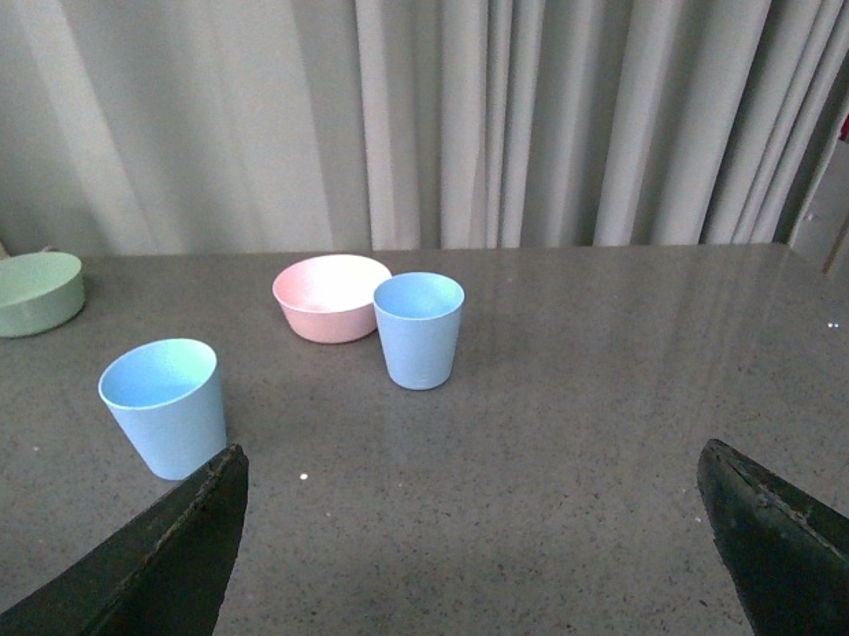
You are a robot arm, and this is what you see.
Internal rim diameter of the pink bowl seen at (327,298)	110 mm
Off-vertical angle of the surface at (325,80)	3°
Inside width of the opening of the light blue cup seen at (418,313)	74 mm
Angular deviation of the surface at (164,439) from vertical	8°
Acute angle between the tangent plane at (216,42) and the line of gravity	4°
